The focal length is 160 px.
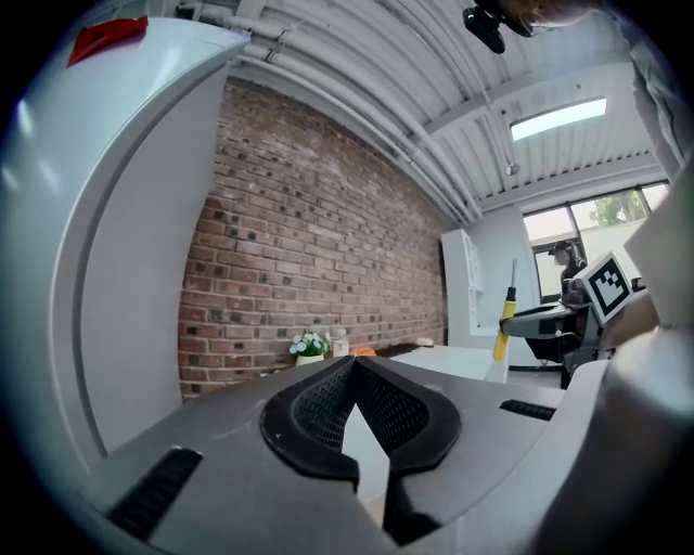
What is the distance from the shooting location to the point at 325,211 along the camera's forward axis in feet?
3.023

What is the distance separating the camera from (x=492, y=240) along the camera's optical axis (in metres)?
2.256

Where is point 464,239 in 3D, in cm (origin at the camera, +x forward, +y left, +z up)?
(166.0, -130.2, 43.7)

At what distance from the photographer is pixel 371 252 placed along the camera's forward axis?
1.110 metres

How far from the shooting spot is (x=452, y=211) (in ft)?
7.865

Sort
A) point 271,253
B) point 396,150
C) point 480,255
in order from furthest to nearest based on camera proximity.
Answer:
1. point 480,255
2. point 396,150
3. point 271,253

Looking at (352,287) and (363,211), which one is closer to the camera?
(352,287)

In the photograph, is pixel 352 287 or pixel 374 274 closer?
pixel 352 287

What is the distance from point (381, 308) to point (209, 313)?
0.951 meters

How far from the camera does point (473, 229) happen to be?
8.314 ft

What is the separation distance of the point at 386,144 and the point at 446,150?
2.819 ft

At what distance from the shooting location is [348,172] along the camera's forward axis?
1090 millimetres

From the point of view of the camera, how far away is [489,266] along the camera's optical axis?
226.0 centimetres

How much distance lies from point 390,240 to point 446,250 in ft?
3.077

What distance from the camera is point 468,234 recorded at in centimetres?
258.1

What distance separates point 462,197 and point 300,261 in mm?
2663

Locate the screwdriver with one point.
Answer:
(508,313)

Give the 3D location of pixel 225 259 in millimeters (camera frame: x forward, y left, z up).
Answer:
(577, 518, 71)
